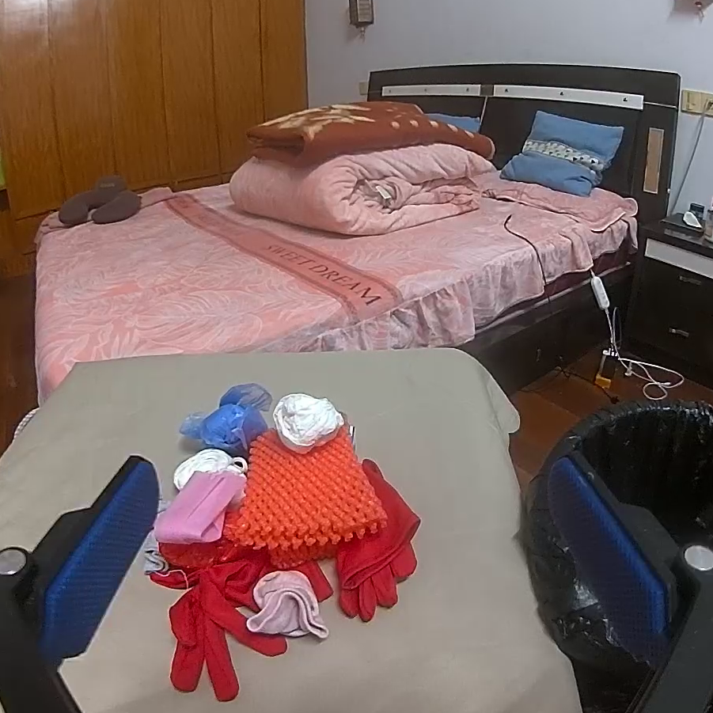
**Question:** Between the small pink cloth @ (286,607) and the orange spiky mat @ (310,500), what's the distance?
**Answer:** It comes to 8.1 cm.

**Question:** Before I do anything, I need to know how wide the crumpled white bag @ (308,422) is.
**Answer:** Maybe 5.0 cm.

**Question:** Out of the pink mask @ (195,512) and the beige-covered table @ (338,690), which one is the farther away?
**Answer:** I'd go with the pink mask.

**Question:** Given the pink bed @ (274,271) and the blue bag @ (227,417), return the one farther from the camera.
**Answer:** The pink bed, by depth.

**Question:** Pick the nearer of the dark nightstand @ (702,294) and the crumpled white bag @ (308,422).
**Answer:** The nearer one is the crumpled white bag.

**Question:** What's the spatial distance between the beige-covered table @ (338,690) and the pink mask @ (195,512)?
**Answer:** That's roughly 15.6 cm.

